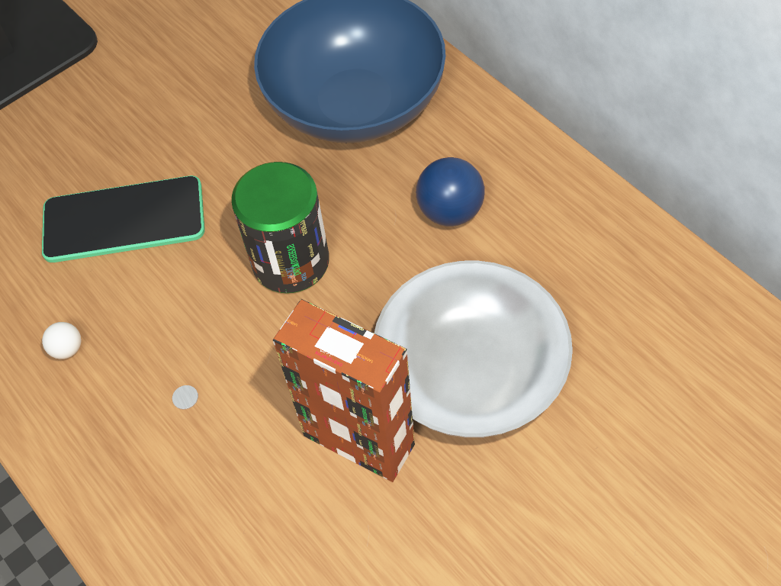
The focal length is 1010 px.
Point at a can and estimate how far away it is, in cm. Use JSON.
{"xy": [281, 226], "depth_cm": 84.6}
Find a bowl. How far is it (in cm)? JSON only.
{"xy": [350, 66], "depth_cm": 107.5}
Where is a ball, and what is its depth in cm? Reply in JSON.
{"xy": [61, 340], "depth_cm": 89.0}
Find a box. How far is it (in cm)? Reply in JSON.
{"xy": [348, 388], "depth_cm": 71.3}
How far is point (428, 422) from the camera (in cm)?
83.3
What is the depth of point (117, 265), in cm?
96.5
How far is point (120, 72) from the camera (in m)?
1.095
